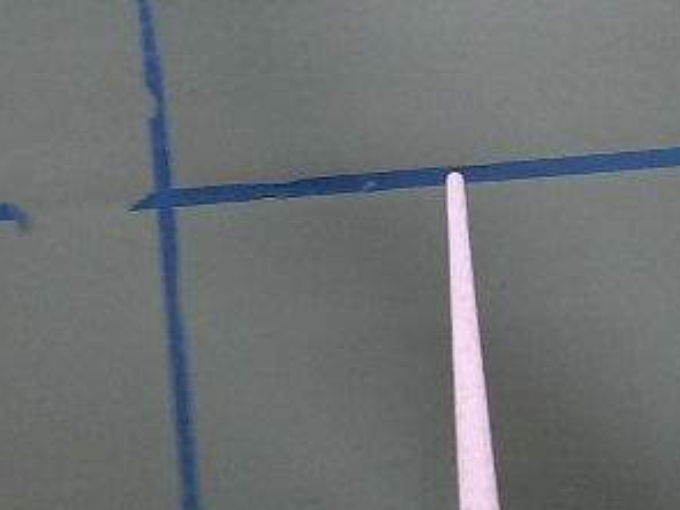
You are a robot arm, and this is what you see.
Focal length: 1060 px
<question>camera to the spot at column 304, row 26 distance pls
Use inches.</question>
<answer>22.7</answer>
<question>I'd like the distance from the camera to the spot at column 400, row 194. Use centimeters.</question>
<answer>57.5</answer>
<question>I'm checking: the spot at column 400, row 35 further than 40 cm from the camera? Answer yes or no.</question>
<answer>Yes.</answer>
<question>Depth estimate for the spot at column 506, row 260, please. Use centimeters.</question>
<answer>57.0</answer>
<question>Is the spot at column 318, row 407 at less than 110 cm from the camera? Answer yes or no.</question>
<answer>Yes.</answer>
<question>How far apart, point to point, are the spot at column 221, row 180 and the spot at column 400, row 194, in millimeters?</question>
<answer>99</answer>
